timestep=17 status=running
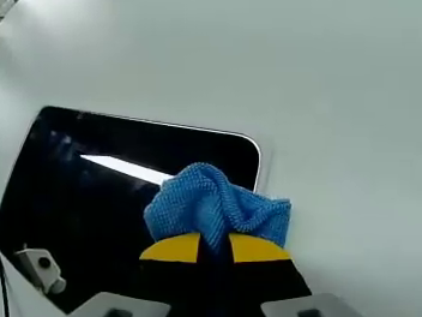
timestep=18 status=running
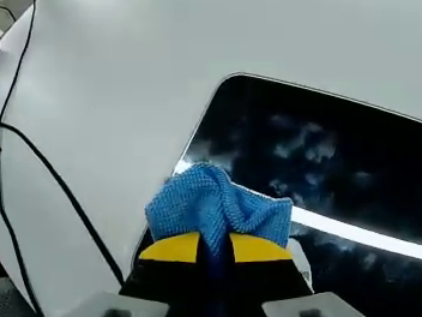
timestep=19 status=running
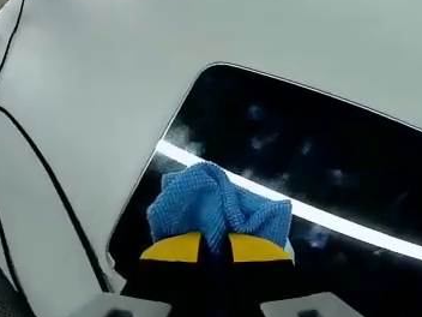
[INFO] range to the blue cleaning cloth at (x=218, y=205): 11.7 centimetres.
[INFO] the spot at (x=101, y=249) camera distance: 14.4 centimetres.
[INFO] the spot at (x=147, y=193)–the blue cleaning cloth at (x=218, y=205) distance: 5.2 centimetres.
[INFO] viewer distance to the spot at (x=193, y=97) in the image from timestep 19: 16.5 centimetres.
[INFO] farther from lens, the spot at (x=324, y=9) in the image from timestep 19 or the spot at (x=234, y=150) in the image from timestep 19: The spot at (x=324, y=9) in the image from timestep 19.
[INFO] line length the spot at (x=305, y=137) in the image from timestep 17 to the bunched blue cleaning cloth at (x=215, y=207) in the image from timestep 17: 7.4 centimetres.
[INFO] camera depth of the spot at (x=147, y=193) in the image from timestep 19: 14.8 centimetres.
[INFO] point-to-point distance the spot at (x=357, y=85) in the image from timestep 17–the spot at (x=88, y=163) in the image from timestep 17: 20.7 centimetres.
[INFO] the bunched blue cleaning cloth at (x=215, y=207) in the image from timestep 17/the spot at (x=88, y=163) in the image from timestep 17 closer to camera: The bunched blue cleaning cloth at (x=215, y=207) in the image from timestep 17.
